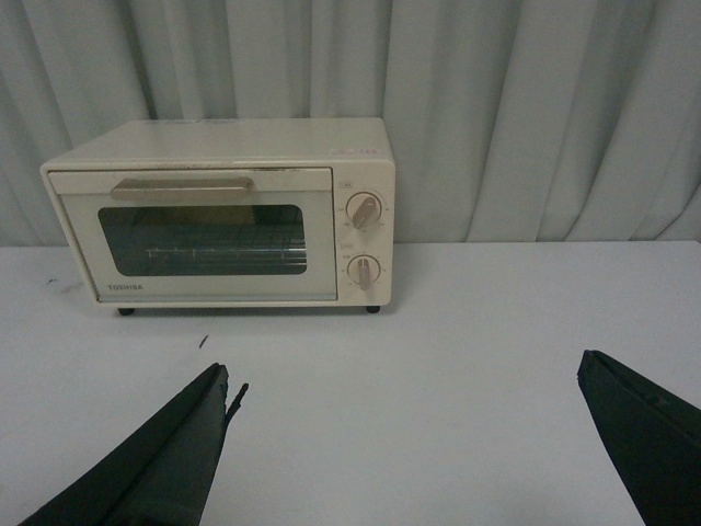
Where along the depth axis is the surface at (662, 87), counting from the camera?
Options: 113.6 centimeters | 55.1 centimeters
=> 55.1 centimeters
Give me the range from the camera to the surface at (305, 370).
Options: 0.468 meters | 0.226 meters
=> 0.468 meters
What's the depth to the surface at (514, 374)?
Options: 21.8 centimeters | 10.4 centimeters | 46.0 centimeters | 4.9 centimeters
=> 46.0 centimeters
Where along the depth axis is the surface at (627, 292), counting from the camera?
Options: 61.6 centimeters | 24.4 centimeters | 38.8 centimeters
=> 61.6 centimeters
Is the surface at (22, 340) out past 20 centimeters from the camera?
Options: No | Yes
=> Yes
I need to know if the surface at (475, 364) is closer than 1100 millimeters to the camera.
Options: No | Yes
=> Yes
